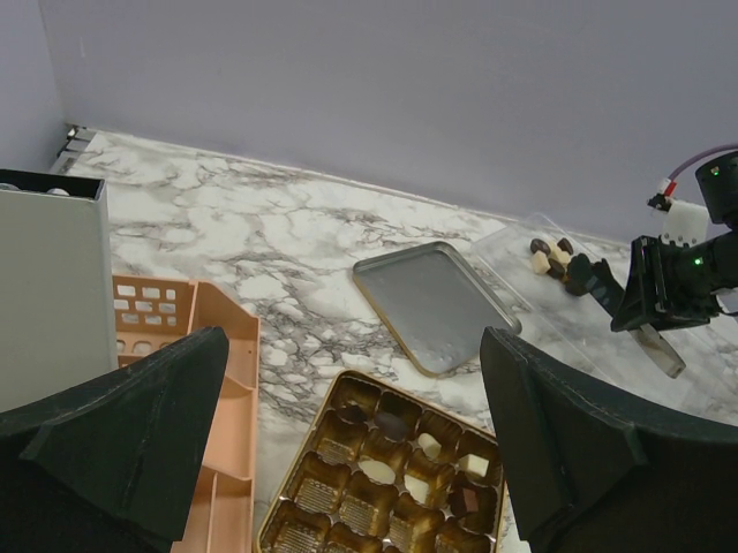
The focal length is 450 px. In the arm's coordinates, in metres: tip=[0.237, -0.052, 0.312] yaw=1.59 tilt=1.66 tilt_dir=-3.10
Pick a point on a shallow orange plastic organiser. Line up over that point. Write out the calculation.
Shallow orange plastic organiser: pixel (157, 310)
Going straight down, the gripper lands: below the picture
Gap right in the picture: about -0.132 m
Gap up in the picture: about 0.196 m
Picture right, in the arm's axes = (cos(yaw), sin(yaw)) = (cos(1.59), sin(1.59)) = (-0.019, 1.000)
Picture up, in the arm's axes = (-sin(yaw), cos(yaw)) = (-1.000, -0.019)
Move = gap right * picture right + gap up * picture up = -0.132 * (-0.019, 1.000) + 0.196 * (-1.000, -0.019) = (-0.193, -0.136) m
New position = tip + move = (0.237, -0.052) + (-0.193, -0.136) = (0.044, -0.188) m
Distance to move = sqrt((-0.193)^2 + (-0.136)^2) = 0.236 m
Lined up before the move (within 0.02 m)? 0.236 >= 0.02, so no
